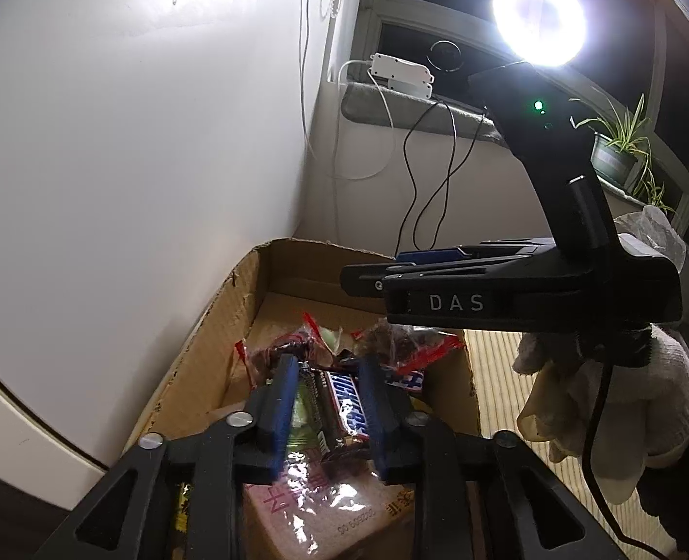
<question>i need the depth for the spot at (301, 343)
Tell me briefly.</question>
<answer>Depth: 0.198 m.</answer>
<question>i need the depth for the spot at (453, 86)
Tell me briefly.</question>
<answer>Depth: 1.337 m.</answer>
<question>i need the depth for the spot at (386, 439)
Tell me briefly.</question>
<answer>Depth: 0.072 m.</answer>
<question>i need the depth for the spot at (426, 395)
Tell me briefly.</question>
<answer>Depth: 0.217 m.</answer>
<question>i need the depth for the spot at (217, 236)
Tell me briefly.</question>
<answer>Depth: 0.282 m.</answer>
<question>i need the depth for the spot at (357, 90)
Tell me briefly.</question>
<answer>Depth: 0.493 m.</answer>
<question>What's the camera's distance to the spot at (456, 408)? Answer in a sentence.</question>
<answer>The depth is 0.173 m.</answer>
